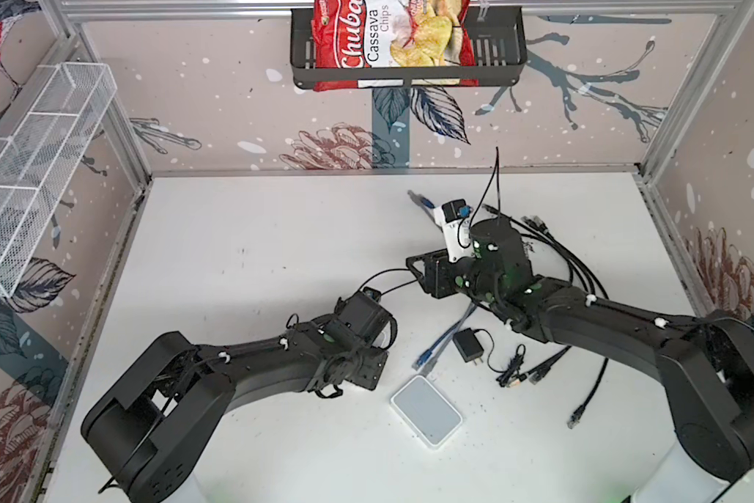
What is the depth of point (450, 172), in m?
1.285
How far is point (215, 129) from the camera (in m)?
1.205
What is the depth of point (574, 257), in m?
1.084
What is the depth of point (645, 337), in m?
0.528
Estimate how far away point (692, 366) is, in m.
0.476
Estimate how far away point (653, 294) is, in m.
1.030
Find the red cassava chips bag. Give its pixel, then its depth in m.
(355, 23), 0.907 m
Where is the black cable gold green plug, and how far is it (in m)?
(529, 221), 1.142 m
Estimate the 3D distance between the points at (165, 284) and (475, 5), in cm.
78.6
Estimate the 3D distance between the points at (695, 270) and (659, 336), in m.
0.724
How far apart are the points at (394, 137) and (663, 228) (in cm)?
63.0
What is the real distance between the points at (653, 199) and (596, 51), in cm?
40.4
